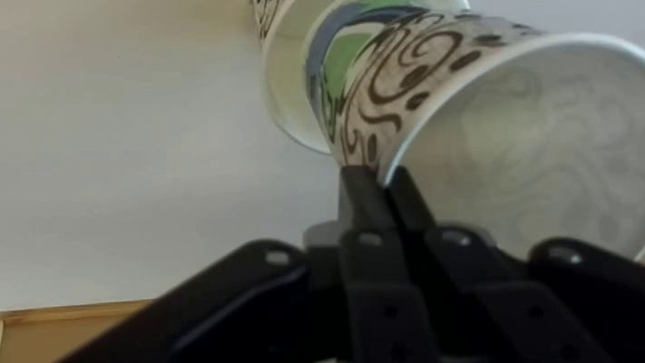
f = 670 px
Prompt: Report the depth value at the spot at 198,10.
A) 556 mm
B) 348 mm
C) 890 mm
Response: B)

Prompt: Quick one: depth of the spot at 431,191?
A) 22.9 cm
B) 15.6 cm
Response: A)

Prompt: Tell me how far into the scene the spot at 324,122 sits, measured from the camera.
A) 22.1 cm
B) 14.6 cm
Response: A)

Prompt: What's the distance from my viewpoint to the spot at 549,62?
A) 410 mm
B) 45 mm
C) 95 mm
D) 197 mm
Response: D)

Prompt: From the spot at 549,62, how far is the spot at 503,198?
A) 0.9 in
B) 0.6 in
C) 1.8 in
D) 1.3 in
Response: C)

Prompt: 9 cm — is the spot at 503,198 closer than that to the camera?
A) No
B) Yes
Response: A)

